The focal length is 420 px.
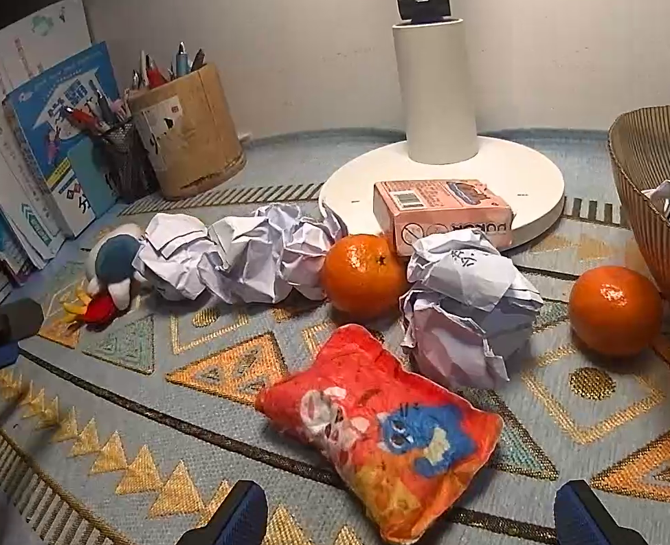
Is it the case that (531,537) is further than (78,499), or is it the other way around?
(78,499)

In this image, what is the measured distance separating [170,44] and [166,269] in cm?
33.2

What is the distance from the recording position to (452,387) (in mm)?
141

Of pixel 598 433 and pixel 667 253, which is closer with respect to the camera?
pixel 667 253

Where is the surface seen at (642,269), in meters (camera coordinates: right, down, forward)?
(0.158, -0.010, 0.180)

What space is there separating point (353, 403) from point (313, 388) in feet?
0.051

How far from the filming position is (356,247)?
0.611 feet

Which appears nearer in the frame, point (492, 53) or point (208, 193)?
point (492, 53)

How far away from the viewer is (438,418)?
12.5cm

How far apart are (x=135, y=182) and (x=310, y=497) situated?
1.466 ft

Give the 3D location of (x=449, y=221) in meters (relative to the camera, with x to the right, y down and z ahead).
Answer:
(0.048, -0.023, 0.176)

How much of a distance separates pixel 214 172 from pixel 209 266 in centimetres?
20.5

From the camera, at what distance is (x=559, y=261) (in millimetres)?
198

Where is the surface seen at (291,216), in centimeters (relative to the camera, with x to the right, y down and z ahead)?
(-2.3, -3.0, 22.3)

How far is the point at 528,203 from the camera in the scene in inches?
8.57

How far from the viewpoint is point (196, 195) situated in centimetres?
40.4

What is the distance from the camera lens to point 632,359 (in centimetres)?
14.0

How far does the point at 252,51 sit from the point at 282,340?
0.318m

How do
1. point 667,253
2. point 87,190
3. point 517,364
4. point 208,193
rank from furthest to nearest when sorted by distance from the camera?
point 87,190, point 208,193, point 517,364, point 667,253

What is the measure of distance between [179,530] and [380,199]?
167 millimetres

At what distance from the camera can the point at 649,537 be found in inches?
3.34

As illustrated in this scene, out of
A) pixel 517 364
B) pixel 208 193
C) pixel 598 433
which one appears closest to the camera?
pixel 598 433

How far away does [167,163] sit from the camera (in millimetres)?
385
